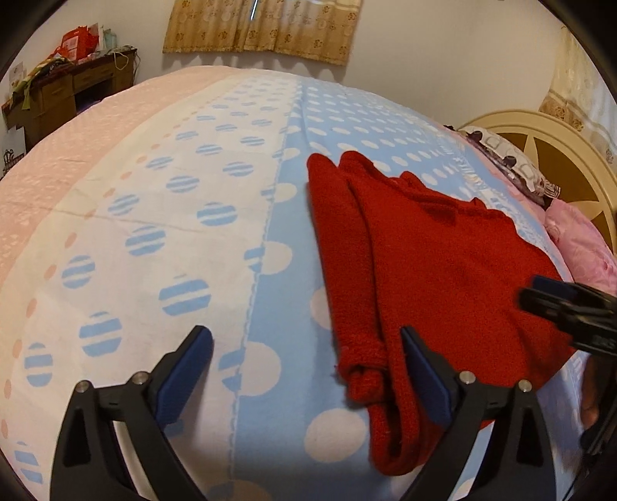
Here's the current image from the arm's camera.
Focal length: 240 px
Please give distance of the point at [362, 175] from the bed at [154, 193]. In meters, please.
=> 0.186 m
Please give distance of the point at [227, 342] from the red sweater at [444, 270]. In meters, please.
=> 0.151 m
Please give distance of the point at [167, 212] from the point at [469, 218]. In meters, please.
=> 0.339 m
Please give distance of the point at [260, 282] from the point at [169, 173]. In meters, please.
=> 0.150 m
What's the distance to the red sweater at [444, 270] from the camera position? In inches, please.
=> 6.0 in
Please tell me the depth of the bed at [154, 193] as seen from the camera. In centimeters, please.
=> 16.8 cm
